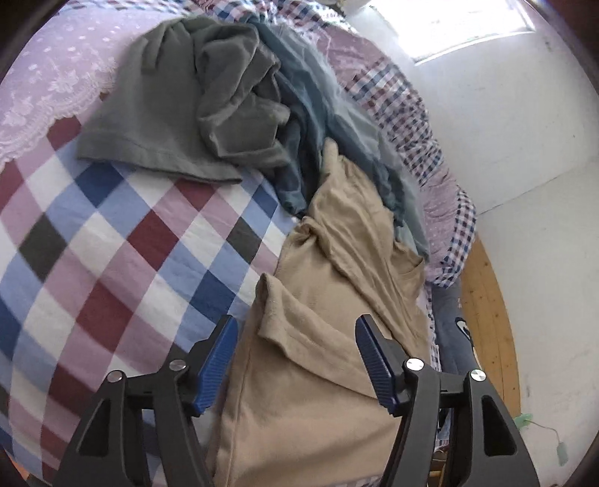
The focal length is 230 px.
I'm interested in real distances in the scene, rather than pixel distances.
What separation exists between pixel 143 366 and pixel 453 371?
0.918 m

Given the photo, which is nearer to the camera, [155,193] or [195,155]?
[155,193]

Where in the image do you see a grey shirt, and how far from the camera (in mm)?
(176,101), 122 mm

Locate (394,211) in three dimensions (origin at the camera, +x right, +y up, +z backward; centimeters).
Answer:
(23.6, 11.5, -50.6)

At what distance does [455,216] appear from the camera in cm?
82.1

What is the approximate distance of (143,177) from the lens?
0.106 metres

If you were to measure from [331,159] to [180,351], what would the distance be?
0.874 ft

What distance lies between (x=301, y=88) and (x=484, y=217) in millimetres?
1743

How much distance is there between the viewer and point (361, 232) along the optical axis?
12.32 inches

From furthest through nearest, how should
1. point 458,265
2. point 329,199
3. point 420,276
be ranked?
point 458,265 → point 420,276 → point 329,199

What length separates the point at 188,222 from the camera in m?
0.127

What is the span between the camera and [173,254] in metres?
0.115

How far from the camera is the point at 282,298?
0.150 m

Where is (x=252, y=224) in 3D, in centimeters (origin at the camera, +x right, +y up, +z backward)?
(-3.1, 2.6, -16.8)

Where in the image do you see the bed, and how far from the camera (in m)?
[112, 240], 0.089 m

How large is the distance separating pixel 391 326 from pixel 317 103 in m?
0.345

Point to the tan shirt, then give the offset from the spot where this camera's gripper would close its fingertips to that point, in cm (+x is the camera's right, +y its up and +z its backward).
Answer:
[337,285], offset (4.2, 1.0, -9.5)

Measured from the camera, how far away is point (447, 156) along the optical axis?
1.101m

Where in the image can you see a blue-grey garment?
[318, 112]

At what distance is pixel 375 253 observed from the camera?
339 mm
